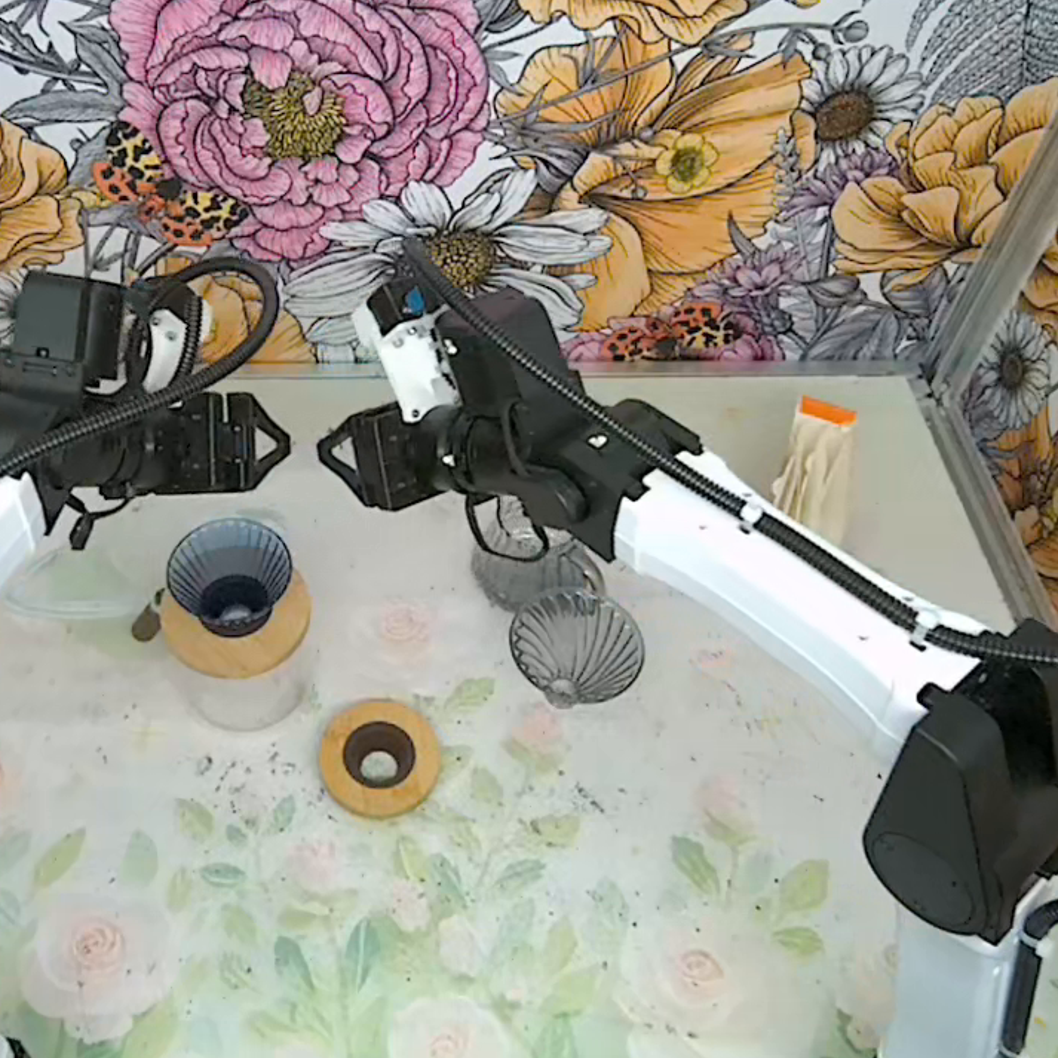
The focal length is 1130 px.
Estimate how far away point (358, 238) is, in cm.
115.2
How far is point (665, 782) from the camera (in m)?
0.937
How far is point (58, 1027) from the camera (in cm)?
81.3
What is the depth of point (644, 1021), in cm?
81.8
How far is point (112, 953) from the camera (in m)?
0.850
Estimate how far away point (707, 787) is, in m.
0.933
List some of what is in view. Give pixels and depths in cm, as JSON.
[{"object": "grey ribbed glass dripper", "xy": [577, 647], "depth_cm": 97.6}]
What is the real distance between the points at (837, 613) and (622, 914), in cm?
43.8
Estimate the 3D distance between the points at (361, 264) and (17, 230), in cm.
35.1
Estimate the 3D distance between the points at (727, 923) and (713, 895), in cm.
2.2
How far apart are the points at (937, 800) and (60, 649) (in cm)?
75.3
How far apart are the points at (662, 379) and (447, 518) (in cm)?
32.9
